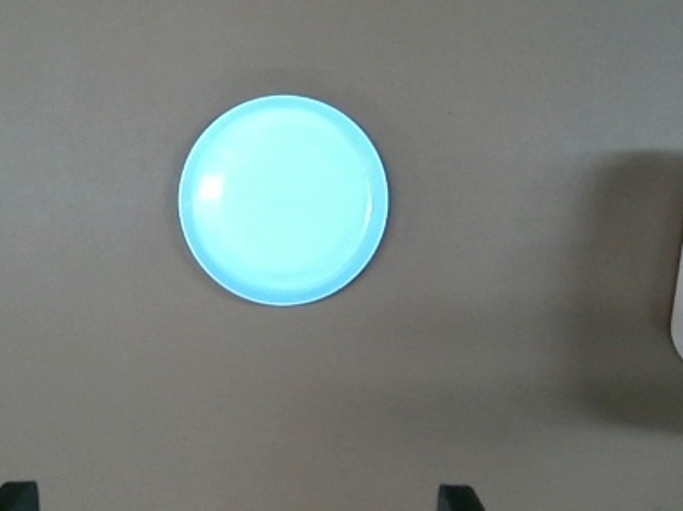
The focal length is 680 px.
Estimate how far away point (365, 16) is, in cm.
60.8
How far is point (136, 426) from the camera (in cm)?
62.6
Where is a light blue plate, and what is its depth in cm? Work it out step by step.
Location: (284, 199)
Endpoints: (179, 200), (388, 200)
Size in pixels = 388 − 179 = 209 px
True size ≈ 18.6 cm
Distance = focal length × true size ÷ size in pixels = 680 × 18.6 ÷ 209 = 60.5 cm
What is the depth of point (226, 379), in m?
0.624
